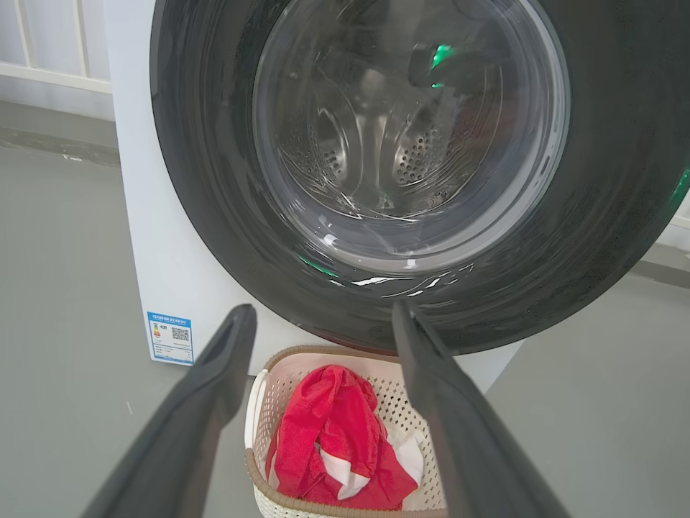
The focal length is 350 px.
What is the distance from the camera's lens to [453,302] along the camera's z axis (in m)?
0.442

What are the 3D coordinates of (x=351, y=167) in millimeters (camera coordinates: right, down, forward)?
(8, -117, 459)

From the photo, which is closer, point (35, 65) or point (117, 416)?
point (117, 416)

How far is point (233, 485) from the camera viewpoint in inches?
19.54

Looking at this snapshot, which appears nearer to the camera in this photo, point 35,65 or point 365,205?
point 365,205

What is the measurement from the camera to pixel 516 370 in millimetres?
835

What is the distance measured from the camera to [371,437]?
0.480 m

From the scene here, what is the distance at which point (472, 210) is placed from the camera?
0.457 metres

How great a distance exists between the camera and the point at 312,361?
56.1 cm

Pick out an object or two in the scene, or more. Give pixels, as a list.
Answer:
- basket (260, 403)

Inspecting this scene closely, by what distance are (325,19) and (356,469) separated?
0.546 metres

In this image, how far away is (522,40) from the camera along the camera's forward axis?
13.74 inches

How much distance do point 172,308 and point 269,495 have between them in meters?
0.321

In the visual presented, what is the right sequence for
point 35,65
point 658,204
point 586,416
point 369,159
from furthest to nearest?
point 35,65, point 586,416, point 369,159, point 658,204

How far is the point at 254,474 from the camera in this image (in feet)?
1.223

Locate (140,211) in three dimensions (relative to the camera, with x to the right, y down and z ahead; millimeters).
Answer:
(-270, -62, 457)

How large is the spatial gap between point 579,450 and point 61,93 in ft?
6.387

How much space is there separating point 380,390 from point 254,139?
448 mm
